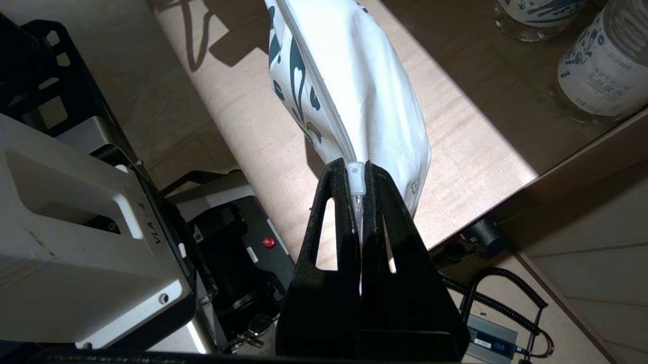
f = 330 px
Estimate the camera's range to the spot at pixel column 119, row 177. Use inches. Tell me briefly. In camera coordinates, the spot at pixel column 119, row 177 has a depth of 16.1 in.
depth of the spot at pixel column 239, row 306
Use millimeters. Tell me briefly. The range from the camera to the spot at pixel column 239, row 306 is 837 mm.
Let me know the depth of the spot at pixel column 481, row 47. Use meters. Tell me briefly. From the lens, the spot at pixel column 481, row 47 is about 0.309 m away.
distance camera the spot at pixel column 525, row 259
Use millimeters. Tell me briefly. The spot at pixel column 525, row 259 sits 924 mm from the camera.
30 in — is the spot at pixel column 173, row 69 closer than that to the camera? No.
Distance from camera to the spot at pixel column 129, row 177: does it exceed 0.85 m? No.
